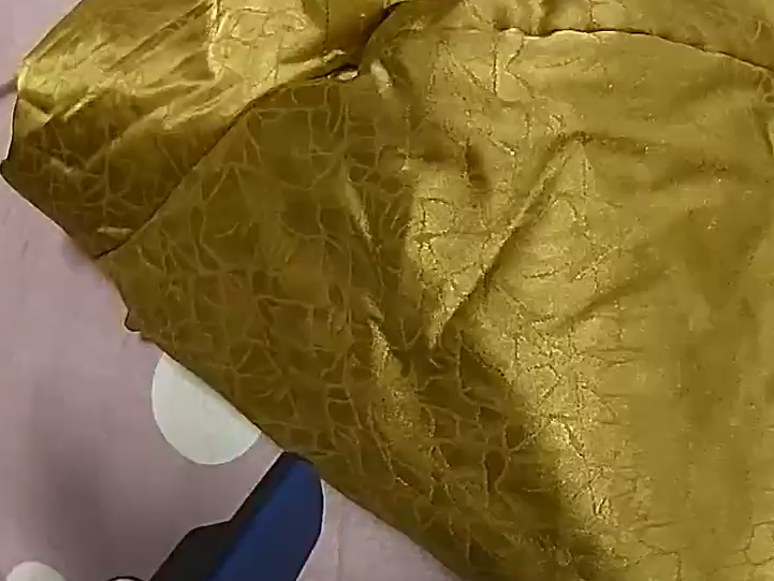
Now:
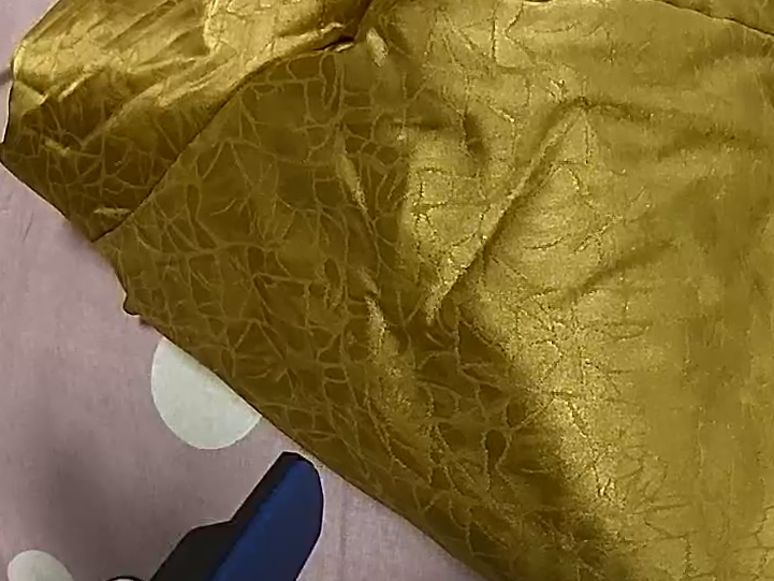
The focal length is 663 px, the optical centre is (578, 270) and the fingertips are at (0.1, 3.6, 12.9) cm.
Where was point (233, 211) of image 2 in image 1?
[237, 234]
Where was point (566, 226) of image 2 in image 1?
[563, 255]
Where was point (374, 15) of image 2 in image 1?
[377, 46]
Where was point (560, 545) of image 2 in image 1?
[557, 560]
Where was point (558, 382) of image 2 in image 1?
[555, 406]
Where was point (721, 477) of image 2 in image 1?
[711, 496]
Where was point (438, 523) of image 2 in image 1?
[437, 539]
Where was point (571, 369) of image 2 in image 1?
[568, 393]
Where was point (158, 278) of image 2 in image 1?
[161, 297]
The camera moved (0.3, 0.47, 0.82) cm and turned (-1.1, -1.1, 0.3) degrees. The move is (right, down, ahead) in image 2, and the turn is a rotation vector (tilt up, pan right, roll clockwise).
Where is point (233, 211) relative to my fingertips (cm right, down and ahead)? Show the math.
Match in image 1: (237, 234)
Lens distortion: too large to triangulate
Depth by eye ~ 22.3 cm
Right of the camera ~ -12.9 cm
Down from the camera ~ -2.2 cm
From the fingertips = (right, down, depth) - fingertips = (-12.9, -2.2, 22.3) - (0.1, 3.6, 12.9) = (-13.0, -5.8, 9.4) cm
Would closing now pinch that exact spot? no
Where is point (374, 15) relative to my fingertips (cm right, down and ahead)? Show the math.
Match in image 1: (377, 46)
Lens distortion: too large to triangulate
Depth by eye ~ 20.5 cm
Right of the camera ~ -6.9 cm
Down from the camera ~ -8.6 cm
From the fingertips = (right, down, depth) - fingertips = (-6.9, -8.6, 20.5) - (0.1, 3.6, 12.9) = (-7.0, -12.2, 7.6) cm
Would closing now pinch that exact spot? no
